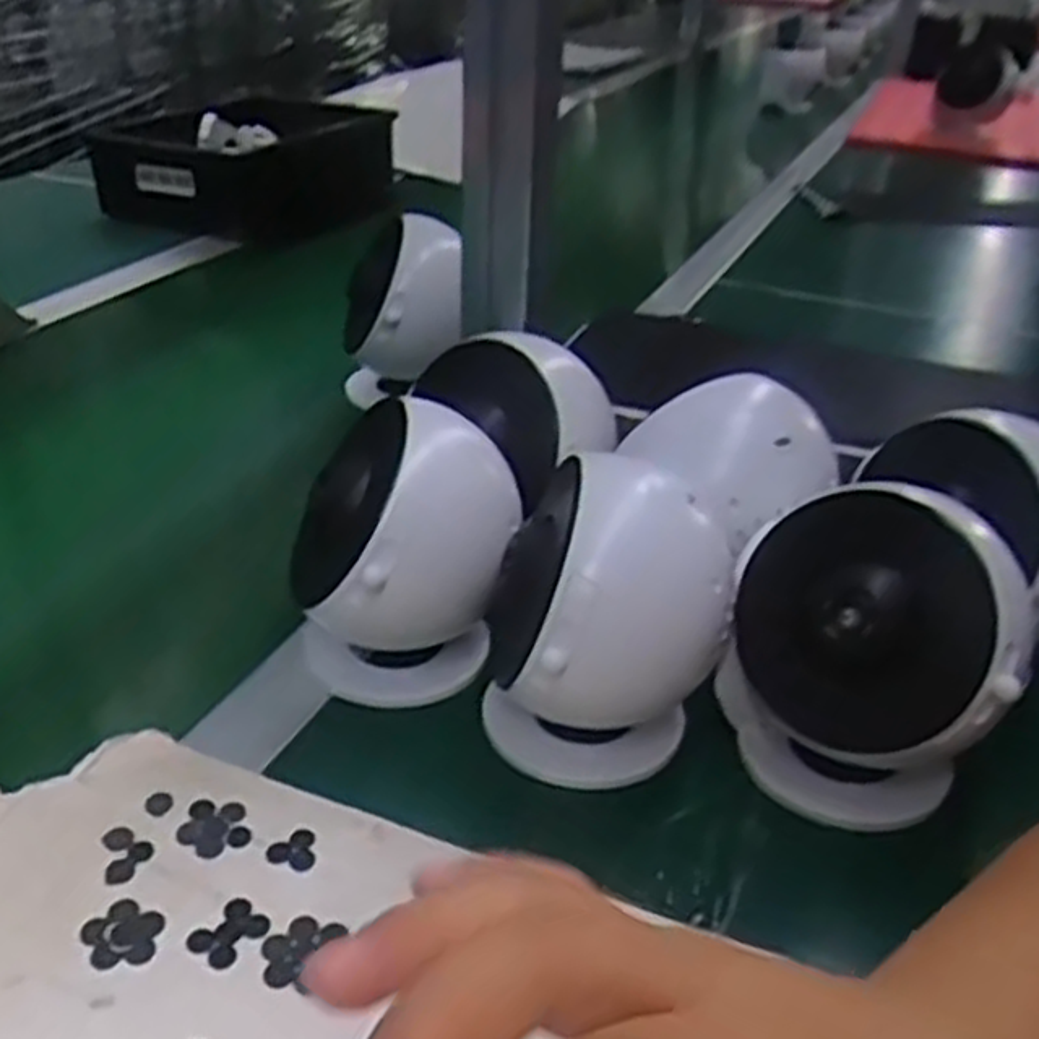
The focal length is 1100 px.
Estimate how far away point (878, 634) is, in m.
0.385
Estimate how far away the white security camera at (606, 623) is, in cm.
44.1
